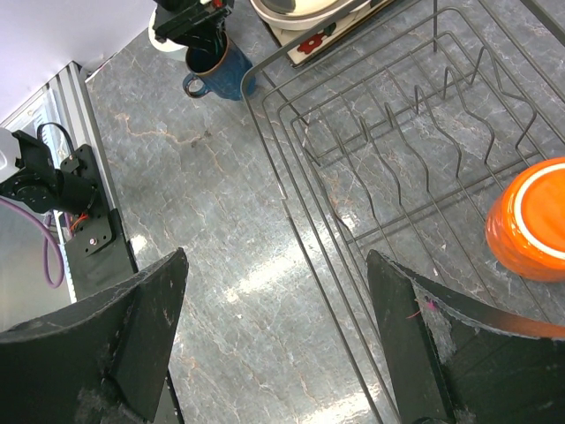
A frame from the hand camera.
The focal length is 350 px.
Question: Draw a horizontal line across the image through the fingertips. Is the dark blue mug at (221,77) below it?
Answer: No.

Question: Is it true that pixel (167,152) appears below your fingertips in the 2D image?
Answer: No.

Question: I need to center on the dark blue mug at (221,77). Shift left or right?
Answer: Left!

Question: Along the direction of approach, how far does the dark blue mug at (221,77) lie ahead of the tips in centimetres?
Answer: 31.7 centimeters in the pointing direction.

